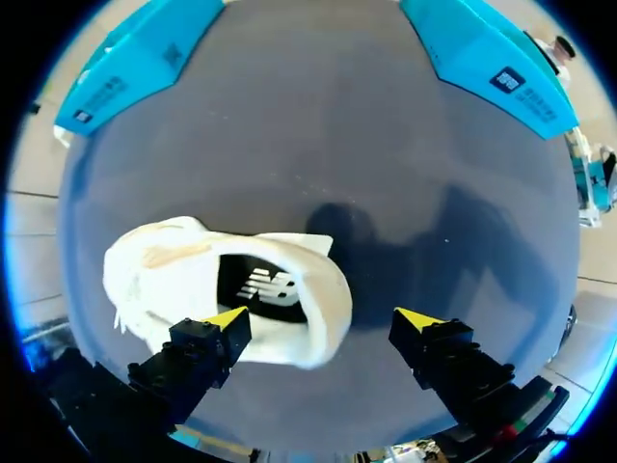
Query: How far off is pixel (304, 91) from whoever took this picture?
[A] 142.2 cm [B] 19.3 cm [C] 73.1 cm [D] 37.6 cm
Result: B
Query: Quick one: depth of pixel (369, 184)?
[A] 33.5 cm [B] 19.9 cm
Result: B
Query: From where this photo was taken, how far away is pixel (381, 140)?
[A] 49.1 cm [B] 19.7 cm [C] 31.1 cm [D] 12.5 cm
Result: B
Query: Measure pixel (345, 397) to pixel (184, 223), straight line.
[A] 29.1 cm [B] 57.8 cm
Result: A
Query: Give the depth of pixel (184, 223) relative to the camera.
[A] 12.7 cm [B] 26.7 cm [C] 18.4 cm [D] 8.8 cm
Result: C
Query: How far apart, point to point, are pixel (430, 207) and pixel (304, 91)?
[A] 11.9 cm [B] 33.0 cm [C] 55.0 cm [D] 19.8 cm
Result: D
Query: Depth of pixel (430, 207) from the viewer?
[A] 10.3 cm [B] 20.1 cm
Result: B
